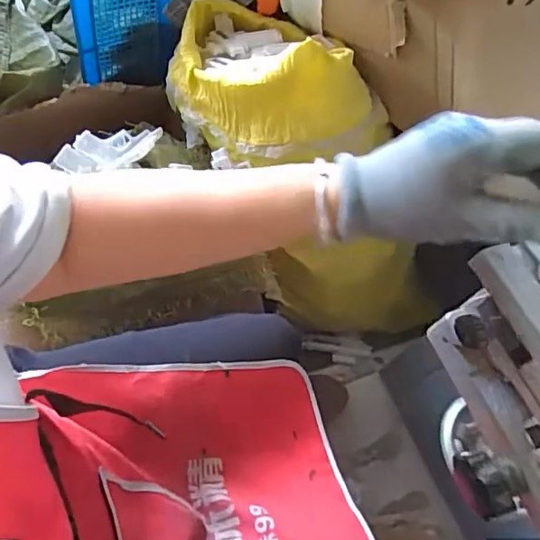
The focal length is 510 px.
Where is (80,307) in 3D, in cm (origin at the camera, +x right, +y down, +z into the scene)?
(-26.1, 5.1, 69.2)

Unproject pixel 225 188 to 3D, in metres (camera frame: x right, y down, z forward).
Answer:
(-0.031, -0.056, 0.344)

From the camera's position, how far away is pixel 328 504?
65.3 centimetres

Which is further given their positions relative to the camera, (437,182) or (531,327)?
(531,327)

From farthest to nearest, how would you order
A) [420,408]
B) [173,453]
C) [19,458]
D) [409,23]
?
[420,408] → [409,23] → [173,453] → [19,458]

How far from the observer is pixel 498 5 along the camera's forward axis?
2.042 ft

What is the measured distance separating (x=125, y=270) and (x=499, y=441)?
0.874 ft

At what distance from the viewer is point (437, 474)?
1038mm

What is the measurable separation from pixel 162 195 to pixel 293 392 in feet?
1.302

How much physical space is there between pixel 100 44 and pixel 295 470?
0.867 meters

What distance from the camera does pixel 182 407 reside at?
596 millimetres

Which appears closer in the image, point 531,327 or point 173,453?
point 531,327

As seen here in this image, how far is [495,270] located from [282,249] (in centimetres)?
56.1

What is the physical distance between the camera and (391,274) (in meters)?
1.031

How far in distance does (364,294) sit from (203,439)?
54.9 cm

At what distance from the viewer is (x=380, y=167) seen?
323 millimetres

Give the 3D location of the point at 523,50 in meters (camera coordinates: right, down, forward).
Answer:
(0.309, -0.278, 0.670)

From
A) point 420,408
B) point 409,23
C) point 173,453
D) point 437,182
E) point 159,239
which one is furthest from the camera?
point 420,408

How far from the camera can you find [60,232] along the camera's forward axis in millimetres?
325

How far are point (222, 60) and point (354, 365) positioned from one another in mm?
681

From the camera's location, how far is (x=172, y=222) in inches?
13.42

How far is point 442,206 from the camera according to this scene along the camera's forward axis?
1.029 ft

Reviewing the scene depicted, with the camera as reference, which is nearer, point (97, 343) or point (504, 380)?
point (504, 380)
